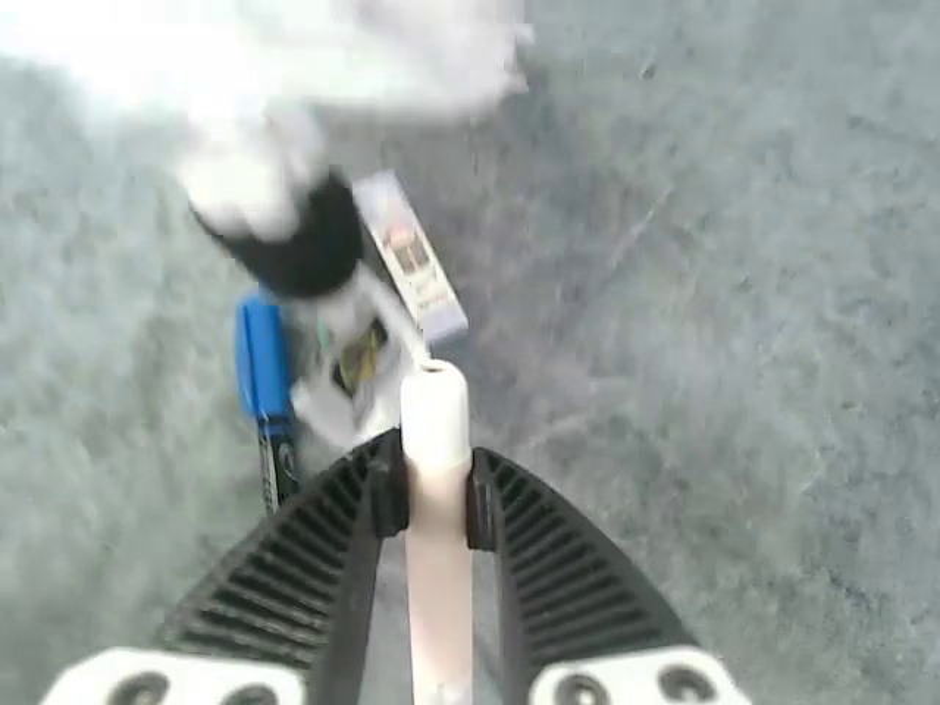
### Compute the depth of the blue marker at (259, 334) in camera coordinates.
Its depth is about 22.5 cm.

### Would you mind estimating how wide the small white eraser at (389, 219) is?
1.7 cm or so.

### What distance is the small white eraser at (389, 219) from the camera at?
23.9 cm from the camera.

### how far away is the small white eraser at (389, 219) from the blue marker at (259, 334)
6.1 cm

